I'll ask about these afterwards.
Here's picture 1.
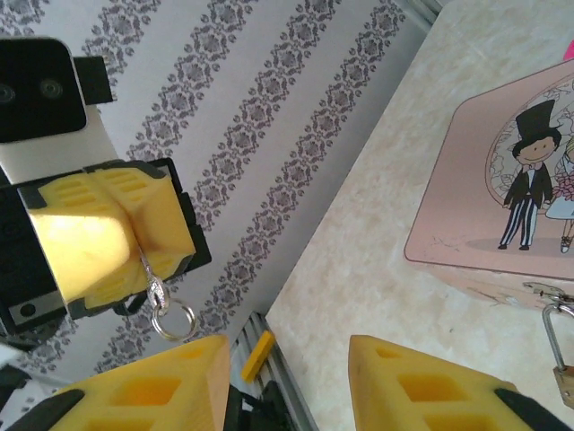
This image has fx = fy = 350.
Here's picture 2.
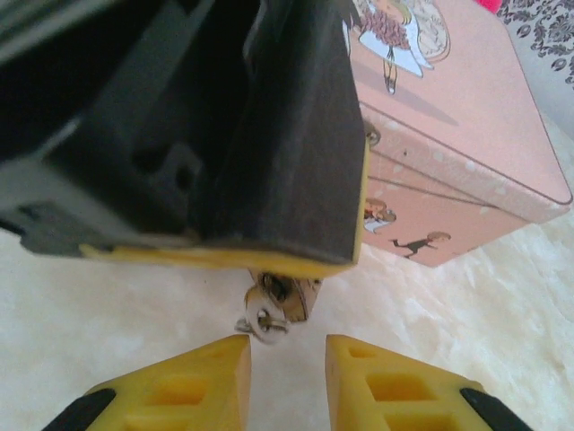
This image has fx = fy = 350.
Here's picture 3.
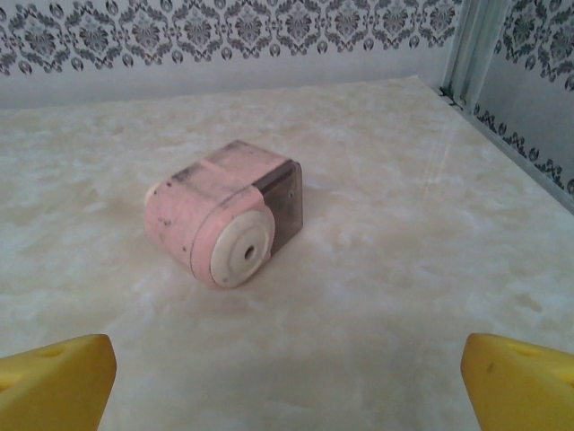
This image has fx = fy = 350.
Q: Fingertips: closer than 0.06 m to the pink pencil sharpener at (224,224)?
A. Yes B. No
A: B. No
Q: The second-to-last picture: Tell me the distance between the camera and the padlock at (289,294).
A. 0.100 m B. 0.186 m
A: A. 0.100 m
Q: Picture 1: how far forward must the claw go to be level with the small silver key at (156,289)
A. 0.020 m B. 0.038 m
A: B. 0.038 m
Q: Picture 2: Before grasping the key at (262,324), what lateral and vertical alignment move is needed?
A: 0.007 m left / 0.007 m up
